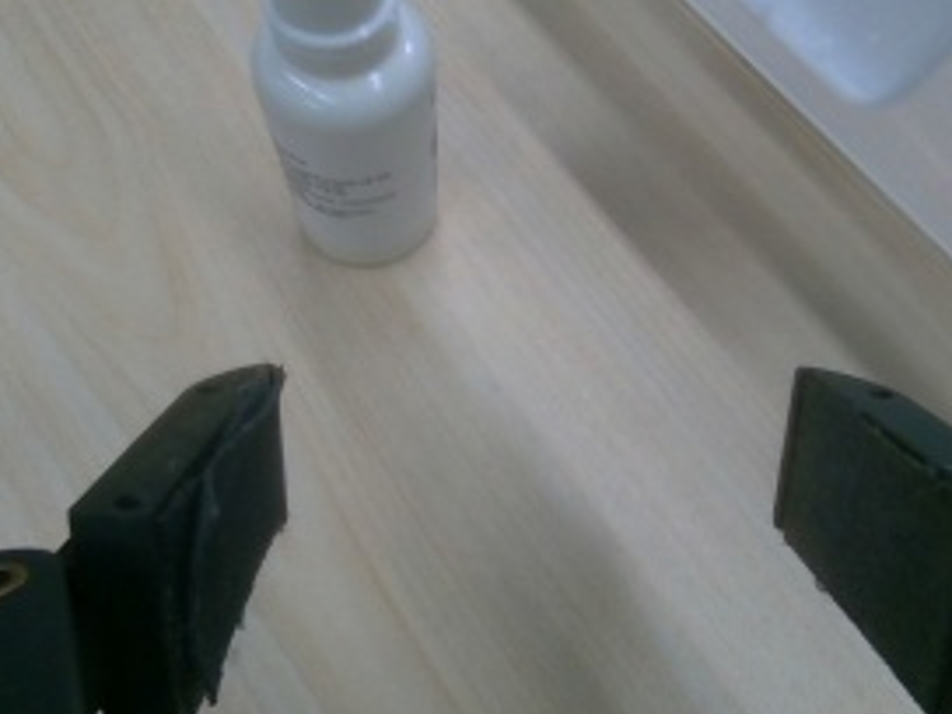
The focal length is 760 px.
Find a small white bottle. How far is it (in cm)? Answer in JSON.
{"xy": [341, 61], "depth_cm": 11.7}
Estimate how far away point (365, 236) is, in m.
0.155
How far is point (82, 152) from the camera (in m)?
0.177
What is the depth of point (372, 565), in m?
0.147
